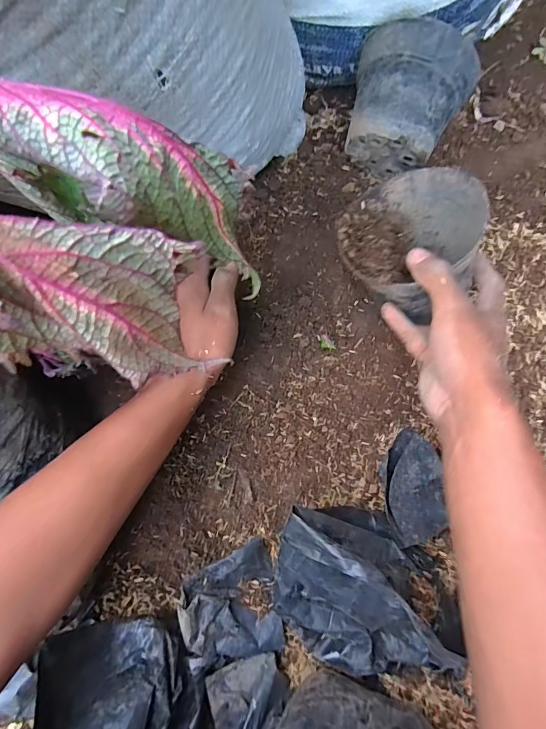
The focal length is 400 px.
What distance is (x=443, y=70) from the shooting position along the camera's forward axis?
380 millimetres

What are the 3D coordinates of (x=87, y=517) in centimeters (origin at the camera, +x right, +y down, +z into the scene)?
(-12.6, 10.4, 27.0)

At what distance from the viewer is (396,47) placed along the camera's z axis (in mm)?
381

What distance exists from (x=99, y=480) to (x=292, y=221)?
0.353 metres

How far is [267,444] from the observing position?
0.417 meters

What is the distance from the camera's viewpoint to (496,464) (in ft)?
0.820

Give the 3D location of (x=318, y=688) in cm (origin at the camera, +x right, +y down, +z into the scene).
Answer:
(4.0, 28.5, 34.9)

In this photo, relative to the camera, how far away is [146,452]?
310mm

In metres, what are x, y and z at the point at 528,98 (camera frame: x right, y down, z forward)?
(0.327, -0.340, 0.507)

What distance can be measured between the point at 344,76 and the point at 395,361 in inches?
13.54

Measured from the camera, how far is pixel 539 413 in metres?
0.427

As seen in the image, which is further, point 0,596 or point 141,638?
point 141,638

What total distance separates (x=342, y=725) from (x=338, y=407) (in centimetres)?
26.4

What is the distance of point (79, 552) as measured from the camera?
0.265m

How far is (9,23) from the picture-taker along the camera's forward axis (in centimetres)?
16.3

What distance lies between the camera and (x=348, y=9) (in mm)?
397

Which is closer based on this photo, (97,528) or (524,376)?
(97,528)

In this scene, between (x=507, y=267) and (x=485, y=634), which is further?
(x=507, y=267)

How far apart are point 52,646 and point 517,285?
0.577 m

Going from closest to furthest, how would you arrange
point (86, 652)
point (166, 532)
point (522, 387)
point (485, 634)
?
point (485, 634), point (86, 652), point (166, 532), point (522, 387)

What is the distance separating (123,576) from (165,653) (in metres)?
0.082

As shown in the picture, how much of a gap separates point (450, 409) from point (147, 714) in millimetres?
328

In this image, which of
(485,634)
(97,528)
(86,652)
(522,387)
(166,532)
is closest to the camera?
(485,634)
